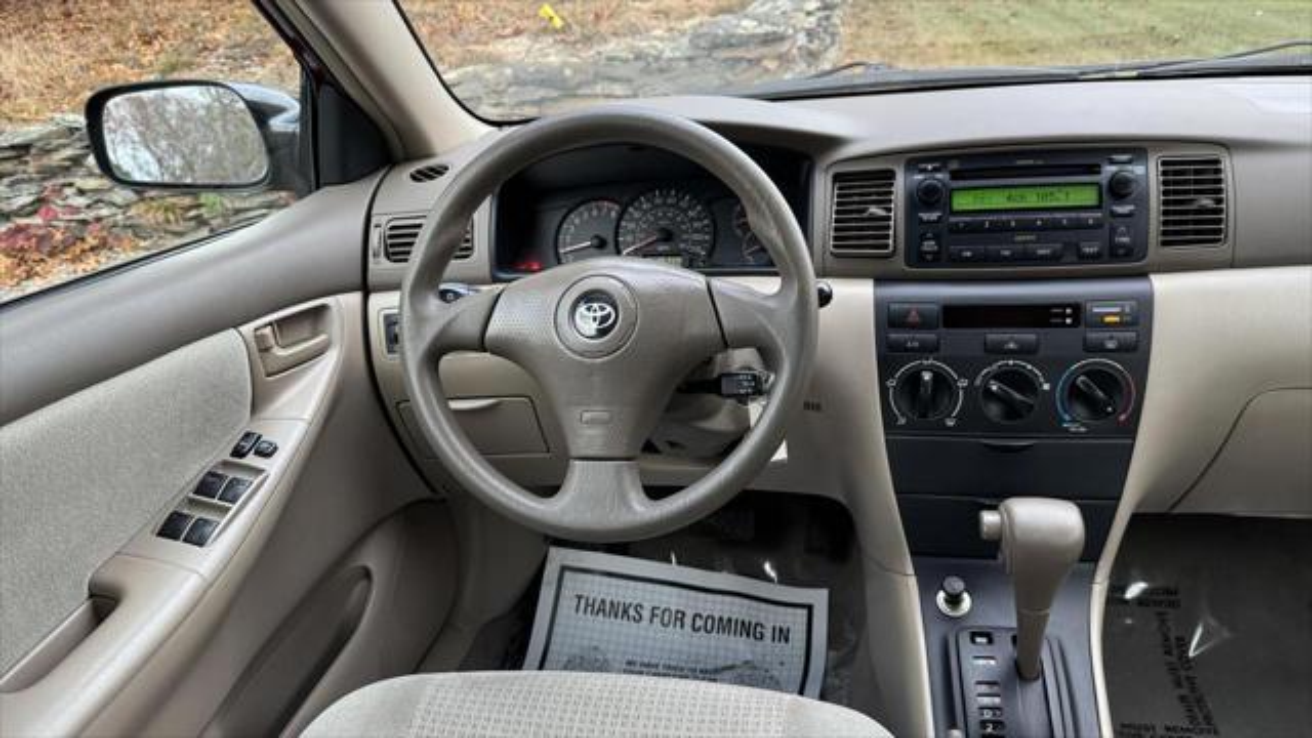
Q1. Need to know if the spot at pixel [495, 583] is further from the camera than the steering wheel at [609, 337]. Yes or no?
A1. yes

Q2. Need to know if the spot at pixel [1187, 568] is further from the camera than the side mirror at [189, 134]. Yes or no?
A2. yes

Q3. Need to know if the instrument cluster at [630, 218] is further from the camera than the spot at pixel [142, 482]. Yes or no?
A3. yes

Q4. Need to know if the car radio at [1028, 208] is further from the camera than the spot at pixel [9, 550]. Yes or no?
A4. yes

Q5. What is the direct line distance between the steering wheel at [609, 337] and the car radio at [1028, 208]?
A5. Around 0.428 metres.

